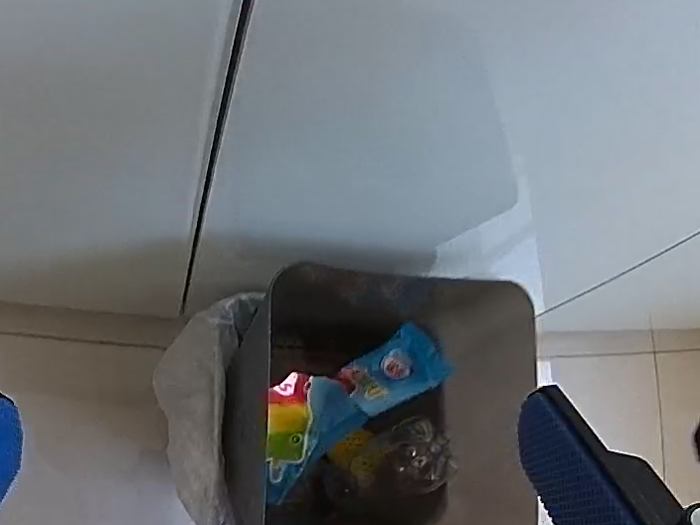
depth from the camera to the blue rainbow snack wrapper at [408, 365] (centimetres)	48
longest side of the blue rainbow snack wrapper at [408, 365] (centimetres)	8
